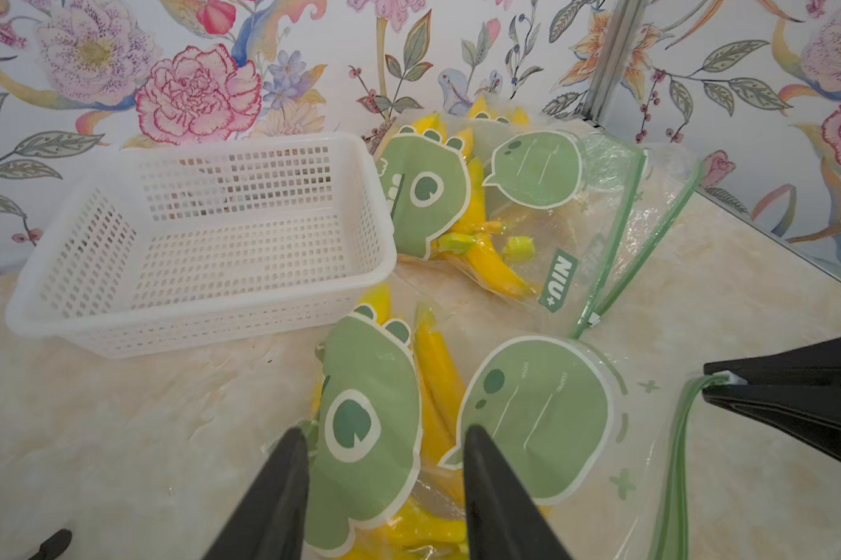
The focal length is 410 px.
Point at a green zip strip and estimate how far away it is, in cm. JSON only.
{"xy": [694, 181], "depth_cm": 49.5}
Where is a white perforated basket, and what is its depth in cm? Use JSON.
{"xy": [208, 242], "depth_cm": 55.5}
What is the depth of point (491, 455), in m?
0.082
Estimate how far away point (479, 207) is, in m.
0.472
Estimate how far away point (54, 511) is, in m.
0.337
